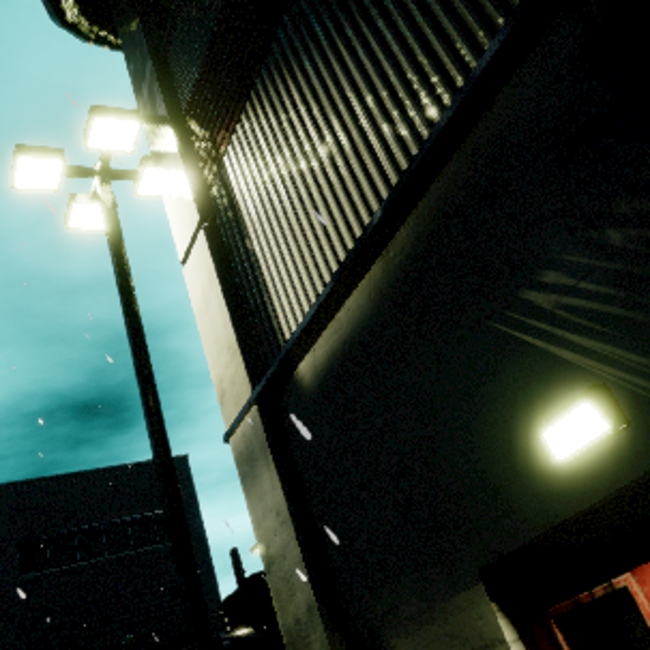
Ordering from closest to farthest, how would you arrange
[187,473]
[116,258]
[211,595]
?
[116,258] < [211,595] < [187,473]

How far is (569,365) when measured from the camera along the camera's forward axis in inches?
162

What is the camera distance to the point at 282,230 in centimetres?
719

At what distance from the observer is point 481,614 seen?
4915 millimetres

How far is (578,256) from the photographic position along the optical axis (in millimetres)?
4002

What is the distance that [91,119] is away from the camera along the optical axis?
954 centimetres

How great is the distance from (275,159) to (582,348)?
168 inches

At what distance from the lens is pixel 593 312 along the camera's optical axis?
394cm

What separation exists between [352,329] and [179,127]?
4.80 m

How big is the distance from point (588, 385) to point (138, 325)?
21.6ft

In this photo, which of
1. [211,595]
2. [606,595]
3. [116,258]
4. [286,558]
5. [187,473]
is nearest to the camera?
[606,595]

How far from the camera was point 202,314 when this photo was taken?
863cm

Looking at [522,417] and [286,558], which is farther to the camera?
[286,558]

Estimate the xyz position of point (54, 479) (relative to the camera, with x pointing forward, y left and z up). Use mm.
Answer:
(32289, 12231, -6853)

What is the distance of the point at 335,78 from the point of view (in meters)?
6.16

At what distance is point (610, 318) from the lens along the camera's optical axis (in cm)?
385

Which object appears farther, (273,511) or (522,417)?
(273,511)

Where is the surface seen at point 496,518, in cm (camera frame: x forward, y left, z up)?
(473, -117, -129)

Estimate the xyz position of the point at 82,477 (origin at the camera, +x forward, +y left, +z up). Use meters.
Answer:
(32.84, 11.18, -6.89)

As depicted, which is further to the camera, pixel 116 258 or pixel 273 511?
pixel 116 258

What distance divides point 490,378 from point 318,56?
360 cm

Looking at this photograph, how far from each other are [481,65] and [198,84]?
5.74 metres

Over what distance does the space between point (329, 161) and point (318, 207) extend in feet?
1.49
